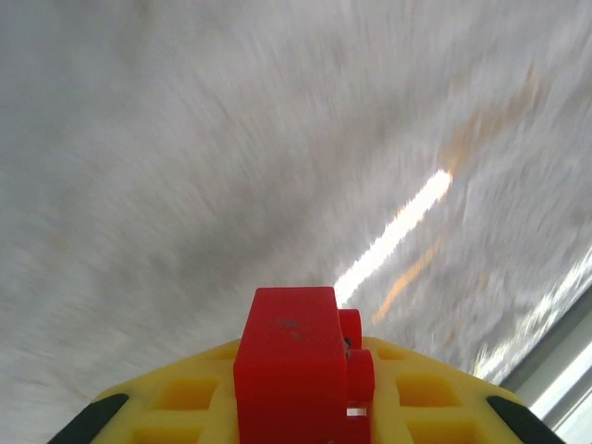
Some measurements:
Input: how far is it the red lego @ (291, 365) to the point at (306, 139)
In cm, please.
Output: 8.7 centimeters
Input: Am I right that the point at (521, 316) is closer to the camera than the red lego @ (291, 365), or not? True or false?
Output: false
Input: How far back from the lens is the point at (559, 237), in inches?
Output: 5.8 inches
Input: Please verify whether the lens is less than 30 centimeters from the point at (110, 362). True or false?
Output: true
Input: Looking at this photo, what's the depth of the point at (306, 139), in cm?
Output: 12.9 centimeters
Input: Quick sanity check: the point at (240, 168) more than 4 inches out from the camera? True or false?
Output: true
